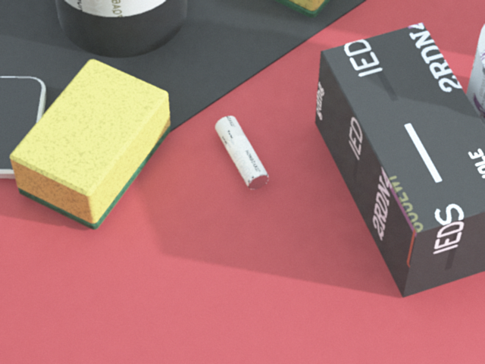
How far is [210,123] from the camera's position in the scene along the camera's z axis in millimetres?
784

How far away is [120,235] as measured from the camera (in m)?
0.735

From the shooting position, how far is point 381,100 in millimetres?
704

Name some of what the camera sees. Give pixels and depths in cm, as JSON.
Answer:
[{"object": "box", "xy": [407, 154], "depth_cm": 68.2}]

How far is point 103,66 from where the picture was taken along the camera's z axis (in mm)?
758

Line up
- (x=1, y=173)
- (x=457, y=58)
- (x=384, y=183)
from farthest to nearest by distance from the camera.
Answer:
(x=457, y=58) > (x=1, y=173) > (x=384, y=183)

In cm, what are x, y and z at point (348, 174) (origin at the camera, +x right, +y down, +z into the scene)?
(6.4, -0.5, 74.3)

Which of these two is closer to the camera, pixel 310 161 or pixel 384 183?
pixel 384 183

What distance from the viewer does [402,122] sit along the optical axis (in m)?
0.695

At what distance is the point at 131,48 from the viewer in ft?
2.645

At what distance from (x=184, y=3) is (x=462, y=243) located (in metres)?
0.262

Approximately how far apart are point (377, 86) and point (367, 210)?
0.075m

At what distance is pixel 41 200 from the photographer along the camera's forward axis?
2.430 feet

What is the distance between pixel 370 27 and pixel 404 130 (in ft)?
0.521

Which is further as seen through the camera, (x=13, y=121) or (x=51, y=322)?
(x=13, y=121)

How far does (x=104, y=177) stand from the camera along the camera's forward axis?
712 millimetres

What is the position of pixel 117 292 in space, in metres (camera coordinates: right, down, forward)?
(-0.072, 0.064, 0.713)

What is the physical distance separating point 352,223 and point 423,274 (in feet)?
0.212
